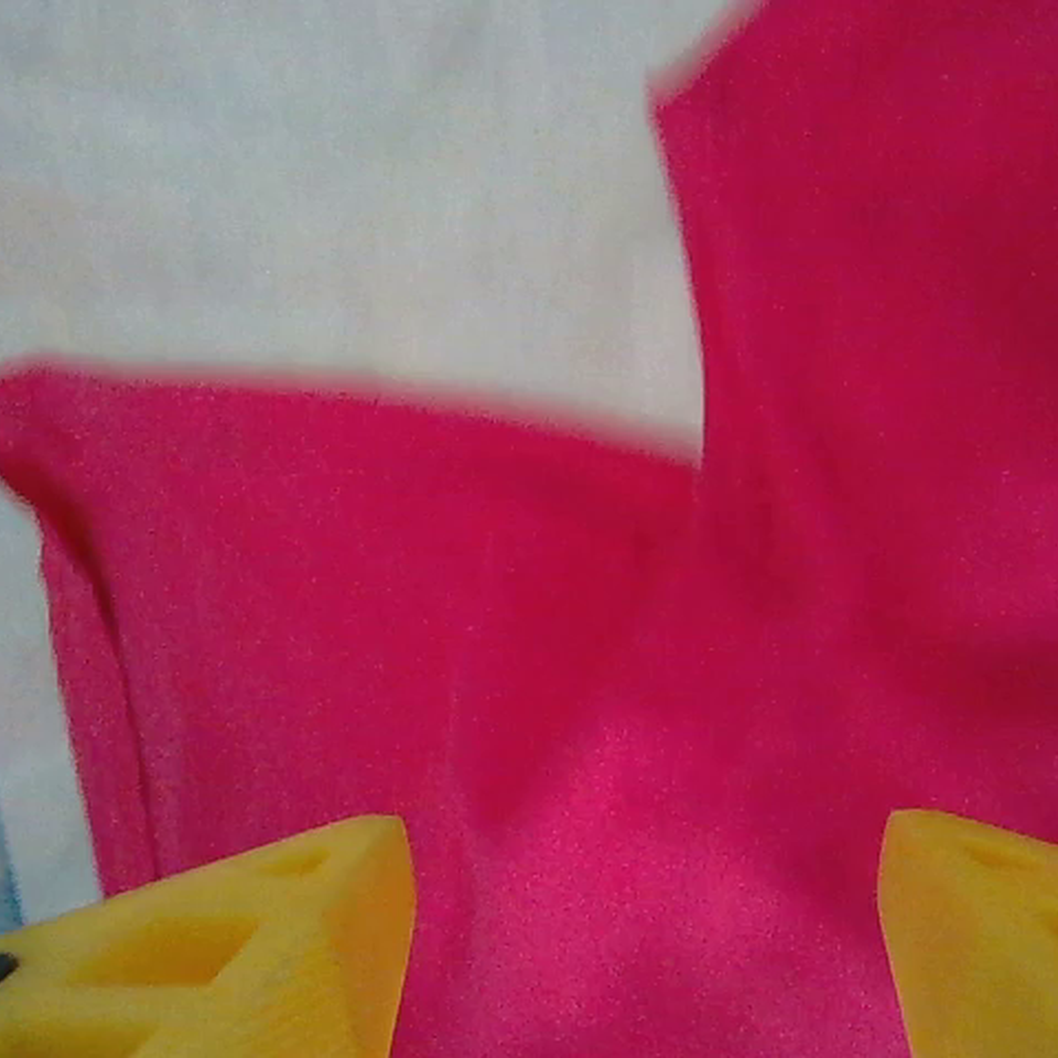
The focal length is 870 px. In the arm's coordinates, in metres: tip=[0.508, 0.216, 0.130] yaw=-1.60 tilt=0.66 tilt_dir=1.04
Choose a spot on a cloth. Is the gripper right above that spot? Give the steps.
Cloth: at (995, 560)
Spot straight below the gripper: (934, 629)
Gap right in the image ≈ 0.012 m
Gap up in the image ≈ 0.015 m
Image right, in the arm's axes = (cos(yaw), sin(yaw)) = (cos(-1.60), sin(-1.60)) = (-0.029, -1.000)
Image up, in the arm's axes = (-sin(yaw), cos(yaw)) = (1.000, -0.029)
Move = gap right × image right + gap up × image up = 0.012 × (-0.029, -1.000) + 0.015 × (1.000, -0.029) = (0.015, -0.012) m
New position = tip + move = (0.508, 0.216) + (0.015, -0.012) = (0.523, 0.204) m
Length of the move = √(0.015² + (-0.012)²) = 0.019 m
Lined up (within 0.02 m)? 0.019 < 0.02, so yes
